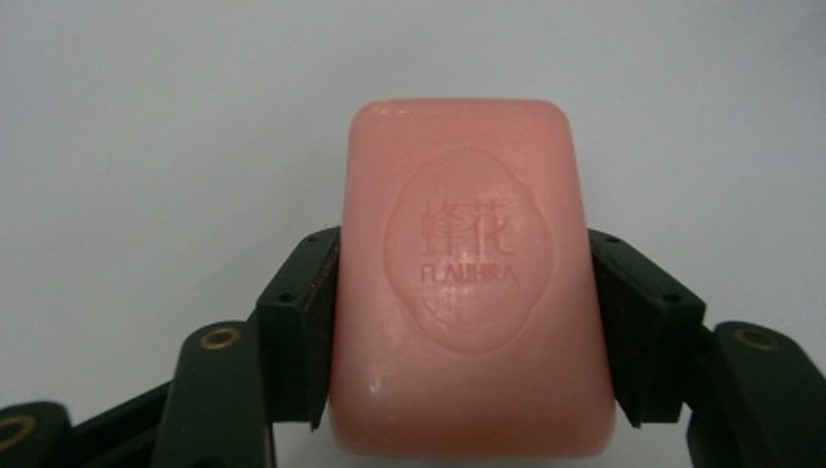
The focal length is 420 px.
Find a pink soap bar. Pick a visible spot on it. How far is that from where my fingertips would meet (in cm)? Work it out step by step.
Where the fingertips would meet: at (451, 258), depth ≈ 11.2 cm
Pink soap bar: at (472, 377), depth ≈ 7.4 cm
Ahead = object depth - fingertip depth = 7.4 - 11.2 = -3.8 cm
Right of the fingertips ≈ 0.0 cm
Down from the fingertips ≈ 1.9 cm
Distance = √(ahead² + right² + down²) = √((-3.8)² + 0.0² + 1.9²) = 4.2 cm
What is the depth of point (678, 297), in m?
0.069
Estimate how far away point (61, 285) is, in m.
0.129
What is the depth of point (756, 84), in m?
0.157
